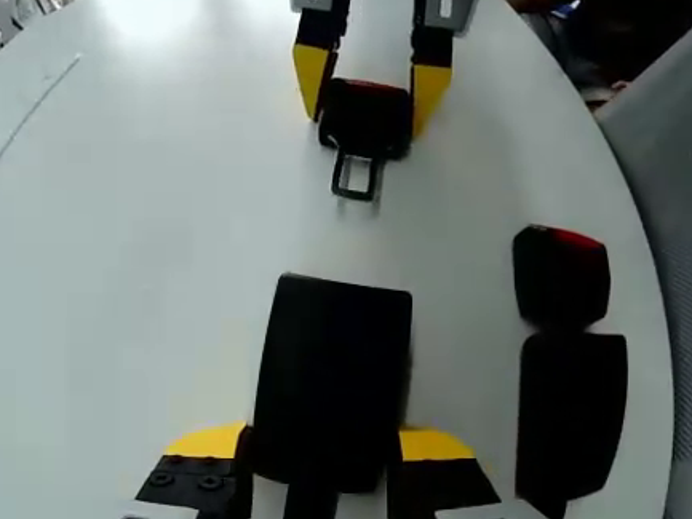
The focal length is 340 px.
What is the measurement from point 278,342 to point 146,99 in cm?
22.3

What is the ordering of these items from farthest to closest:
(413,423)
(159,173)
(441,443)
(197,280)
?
(159,173) → (197,280) → (413,423) → (441,443)

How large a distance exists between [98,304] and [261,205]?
0.328ft

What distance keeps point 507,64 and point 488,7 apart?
7.86 inches

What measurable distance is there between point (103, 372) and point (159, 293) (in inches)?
1.92

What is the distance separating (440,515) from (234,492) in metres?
0.047

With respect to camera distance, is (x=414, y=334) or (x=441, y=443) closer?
(x=441, y=443)

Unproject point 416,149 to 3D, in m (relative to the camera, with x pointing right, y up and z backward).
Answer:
(0.043, 0.066, -0.194)

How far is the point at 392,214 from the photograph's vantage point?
17.1cm

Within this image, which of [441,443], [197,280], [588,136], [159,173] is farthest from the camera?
[588,136]

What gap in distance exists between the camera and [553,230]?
0.142m

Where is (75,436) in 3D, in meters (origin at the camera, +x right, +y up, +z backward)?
(-0.125, -0.084, -0.104)

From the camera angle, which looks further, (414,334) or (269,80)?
(269,80)

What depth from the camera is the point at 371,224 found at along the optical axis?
0.167 m

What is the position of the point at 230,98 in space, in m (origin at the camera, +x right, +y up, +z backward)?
(-0.078, 0.114, -0.207)

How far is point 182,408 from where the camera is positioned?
0.120m

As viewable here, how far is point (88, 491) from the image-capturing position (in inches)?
3.68

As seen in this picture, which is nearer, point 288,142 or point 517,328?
point 517,328

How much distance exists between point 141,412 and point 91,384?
0.103 feet

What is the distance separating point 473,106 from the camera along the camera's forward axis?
0.730 feet

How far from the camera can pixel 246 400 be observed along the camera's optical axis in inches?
4.92

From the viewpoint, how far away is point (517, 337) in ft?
0.479

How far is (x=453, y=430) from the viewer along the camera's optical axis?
0.411ft
